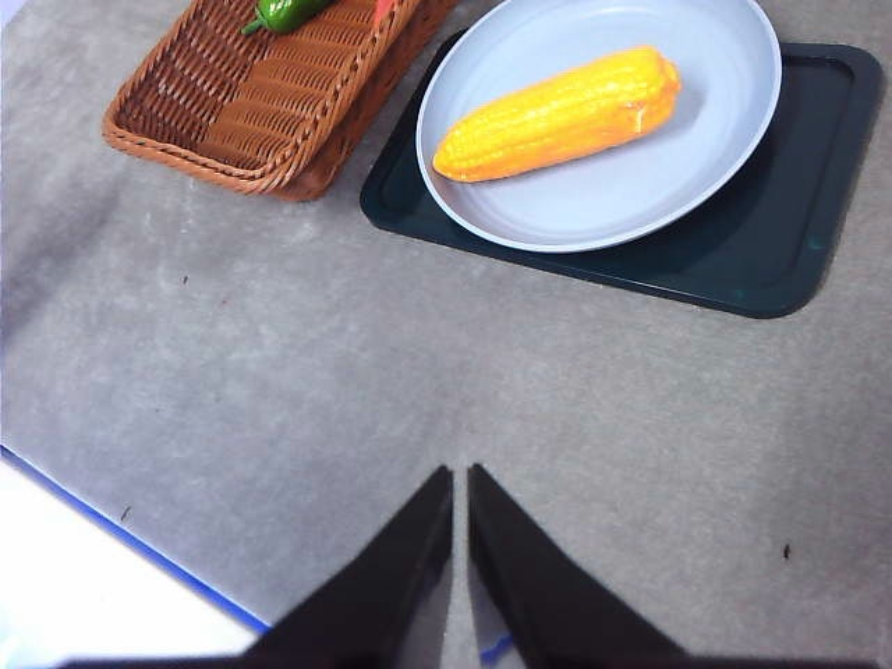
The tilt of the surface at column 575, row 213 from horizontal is 1°.
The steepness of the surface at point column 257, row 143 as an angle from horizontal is 2°.
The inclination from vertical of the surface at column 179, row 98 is 16°.
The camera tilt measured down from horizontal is 57°.
